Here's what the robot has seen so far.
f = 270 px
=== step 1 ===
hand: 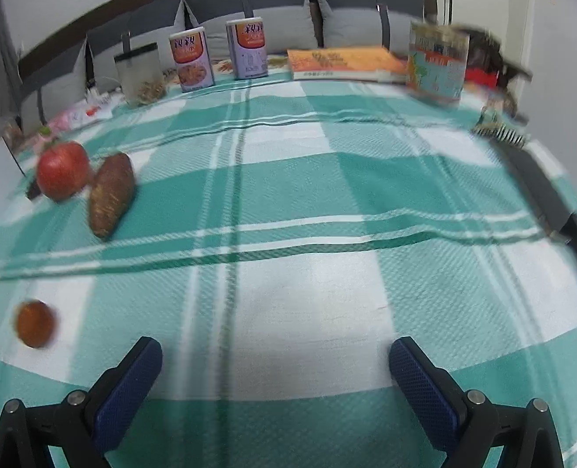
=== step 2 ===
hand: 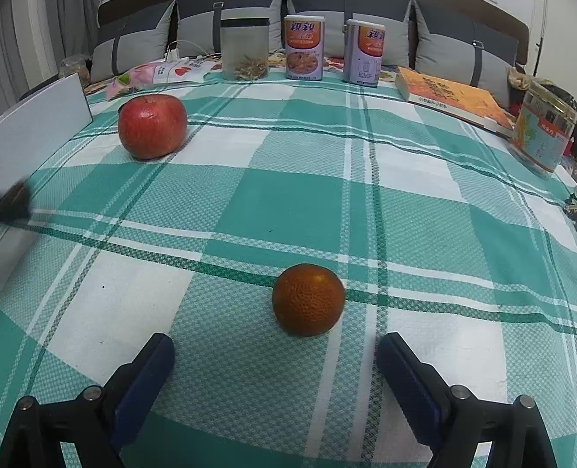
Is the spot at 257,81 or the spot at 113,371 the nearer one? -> The spot at 113,371
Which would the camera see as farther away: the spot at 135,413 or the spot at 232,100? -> The spot at 232,100
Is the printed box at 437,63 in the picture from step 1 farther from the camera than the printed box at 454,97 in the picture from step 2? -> Nope
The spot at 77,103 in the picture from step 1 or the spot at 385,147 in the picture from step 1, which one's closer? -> The spot at 385,147 in the picture from step 1
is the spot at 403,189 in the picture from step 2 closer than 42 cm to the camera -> Yep
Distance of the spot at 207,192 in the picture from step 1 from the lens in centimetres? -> 19.3 cm
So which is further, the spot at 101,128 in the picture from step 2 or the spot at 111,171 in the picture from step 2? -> The spot at 101,128 in the picture from step 2
